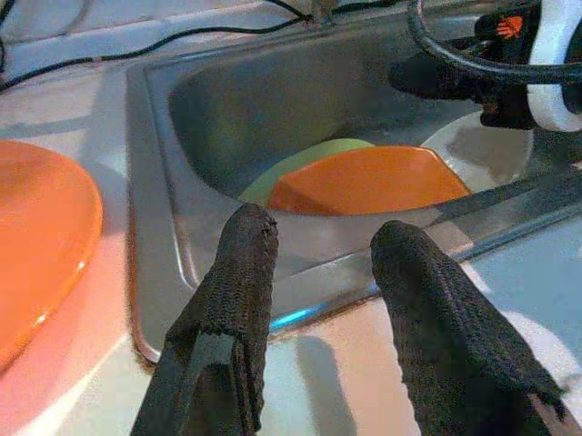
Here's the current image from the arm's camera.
### In this picture, how far from the camera is the surface at (x=164, y=128)? [mm]
290

### When you look at this photo, can you tell me which of the two, the surface at (x=43, y=127) or the surface at (x=422, y=330), is positioned farther away from the camera that took it?
surface at (x=43, y=127)

### The surface at (x=210, y=331) from the surface at (x=64, y=54), distance? [mm]
515

